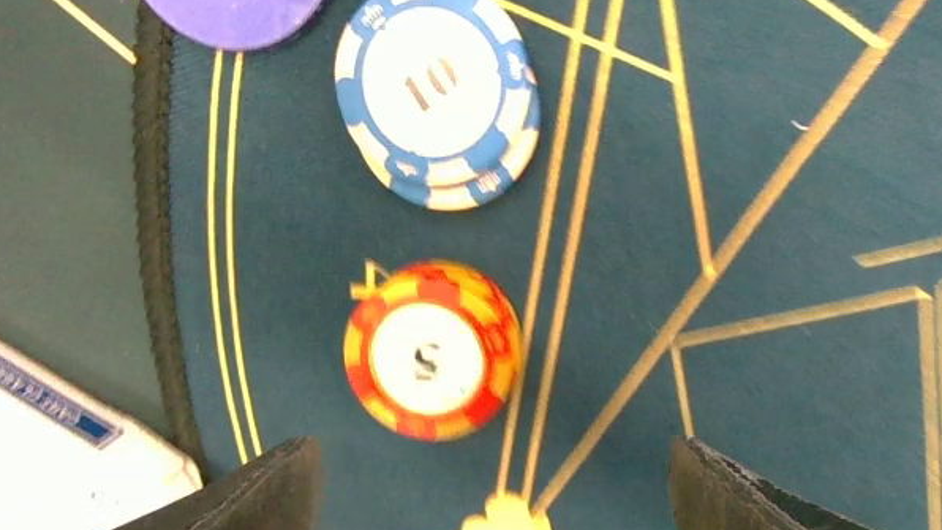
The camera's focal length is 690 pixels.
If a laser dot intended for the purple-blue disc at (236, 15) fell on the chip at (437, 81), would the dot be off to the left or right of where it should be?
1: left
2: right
2

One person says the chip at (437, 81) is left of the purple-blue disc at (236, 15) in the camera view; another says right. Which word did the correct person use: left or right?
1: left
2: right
2

